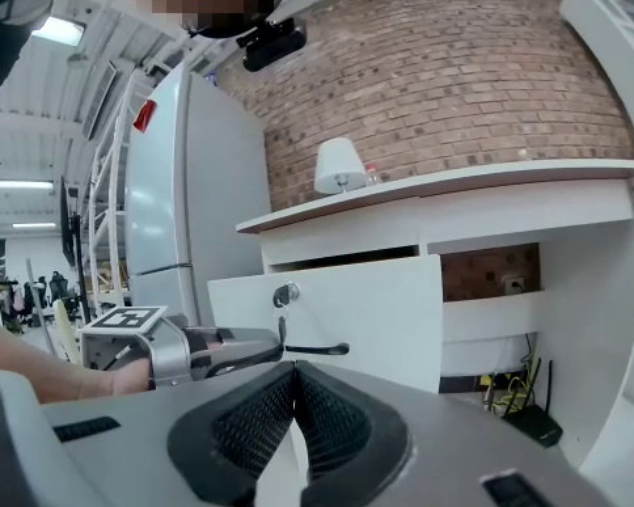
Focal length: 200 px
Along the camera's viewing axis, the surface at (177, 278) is 49 centimetres out.
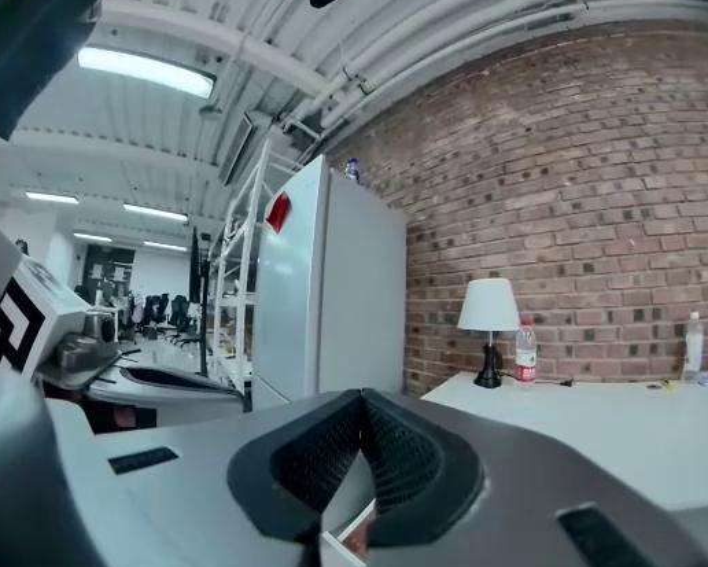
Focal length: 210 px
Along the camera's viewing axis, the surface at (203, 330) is 198 centimetres out.
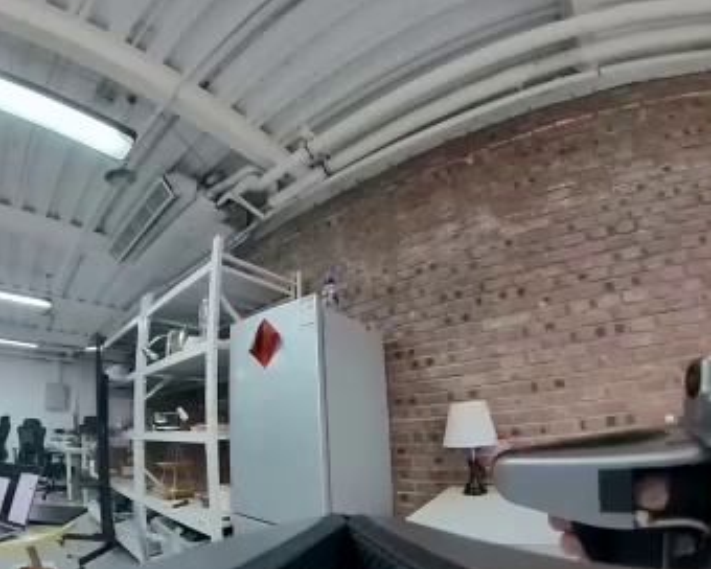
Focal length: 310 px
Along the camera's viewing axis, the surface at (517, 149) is 156 centimetres out.
